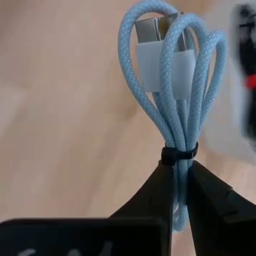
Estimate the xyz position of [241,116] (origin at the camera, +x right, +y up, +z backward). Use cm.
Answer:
(14.9, 1.5, -28.3)

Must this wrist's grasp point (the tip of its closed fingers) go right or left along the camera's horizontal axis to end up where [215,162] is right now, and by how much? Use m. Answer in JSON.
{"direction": "right", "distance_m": 0.086}

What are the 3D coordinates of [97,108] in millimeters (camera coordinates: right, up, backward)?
(-28, 18, -224)

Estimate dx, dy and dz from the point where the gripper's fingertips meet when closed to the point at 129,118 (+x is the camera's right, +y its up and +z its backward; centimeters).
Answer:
(-2.3, 2.9, -13.0)

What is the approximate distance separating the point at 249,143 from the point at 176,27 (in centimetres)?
24.3

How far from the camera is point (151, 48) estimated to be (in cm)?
8.8

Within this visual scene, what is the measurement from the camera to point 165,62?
0.082m

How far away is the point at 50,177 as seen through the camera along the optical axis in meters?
0.209

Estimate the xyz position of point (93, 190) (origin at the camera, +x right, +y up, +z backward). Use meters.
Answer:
(-0.032, -0.059, -0.223)

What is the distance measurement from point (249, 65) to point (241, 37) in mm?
37

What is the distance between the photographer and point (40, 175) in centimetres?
20.6

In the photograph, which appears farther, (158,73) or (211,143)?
(211,143)

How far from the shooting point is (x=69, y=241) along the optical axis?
0.036 m

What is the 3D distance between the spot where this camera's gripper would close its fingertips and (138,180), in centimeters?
13.9

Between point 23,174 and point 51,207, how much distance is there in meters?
0.037

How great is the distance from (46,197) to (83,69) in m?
0.118

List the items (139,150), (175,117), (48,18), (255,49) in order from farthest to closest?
(255,49)
(139,150)
(48,18)
(175,117)

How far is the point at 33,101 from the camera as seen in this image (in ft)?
0.667

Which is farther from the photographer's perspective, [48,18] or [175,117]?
[48,18]

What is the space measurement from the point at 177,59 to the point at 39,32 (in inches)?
6.32

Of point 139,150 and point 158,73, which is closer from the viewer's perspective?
point 158,73

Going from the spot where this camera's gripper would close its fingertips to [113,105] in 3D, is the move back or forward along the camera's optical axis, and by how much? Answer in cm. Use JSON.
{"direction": "forward", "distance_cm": 12.3}

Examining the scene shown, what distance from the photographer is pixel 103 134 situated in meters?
0.226

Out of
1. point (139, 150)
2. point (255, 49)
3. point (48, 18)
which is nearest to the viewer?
point (48, 18)

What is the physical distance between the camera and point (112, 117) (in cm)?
23.0

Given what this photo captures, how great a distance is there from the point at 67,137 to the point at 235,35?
0.764 feet

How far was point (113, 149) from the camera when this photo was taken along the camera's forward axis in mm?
230
